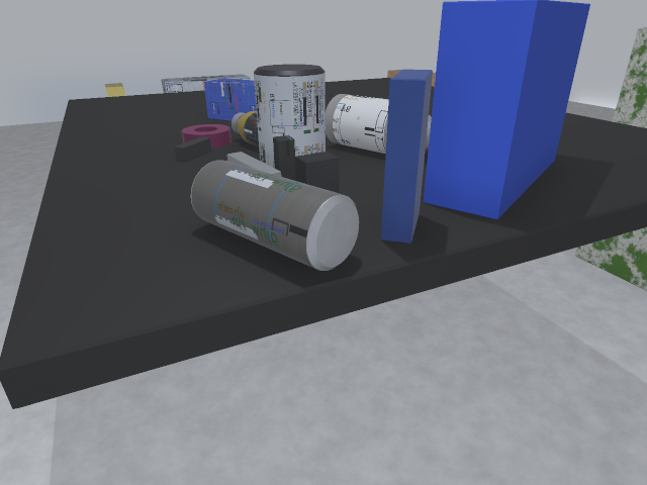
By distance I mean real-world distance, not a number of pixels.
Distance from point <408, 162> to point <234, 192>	0.13 meters
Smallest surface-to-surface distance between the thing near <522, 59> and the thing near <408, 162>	0.03 meters
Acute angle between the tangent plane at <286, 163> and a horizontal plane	90 degrees
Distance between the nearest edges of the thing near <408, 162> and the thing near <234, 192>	0.03 meters
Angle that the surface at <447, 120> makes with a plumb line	0 degrees
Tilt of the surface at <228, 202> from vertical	22 degrees
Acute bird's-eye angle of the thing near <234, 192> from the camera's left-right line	41 degrees
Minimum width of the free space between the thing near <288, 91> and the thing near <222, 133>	0.11 meters
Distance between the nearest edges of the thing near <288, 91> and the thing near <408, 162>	0.12 meters
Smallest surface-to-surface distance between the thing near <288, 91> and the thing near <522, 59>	0.13 meters
